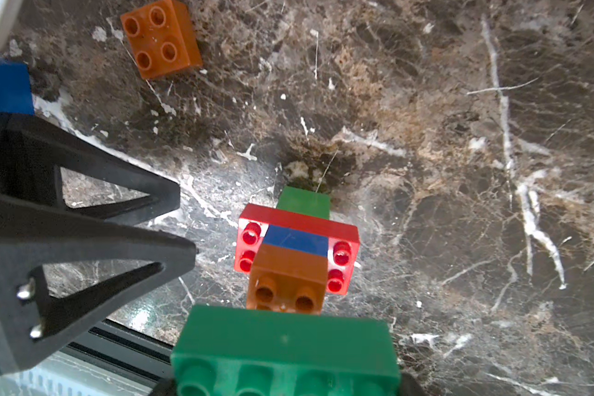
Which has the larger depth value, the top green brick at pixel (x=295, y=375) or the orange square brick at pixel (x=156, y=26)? the orange square brick
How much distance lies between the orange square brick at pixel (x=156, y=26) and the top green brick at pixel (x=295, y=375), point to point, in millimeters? Close to 172 mm.
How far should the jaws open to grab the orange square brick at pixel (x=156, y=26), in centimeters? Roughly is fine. Maybe 4 cm.
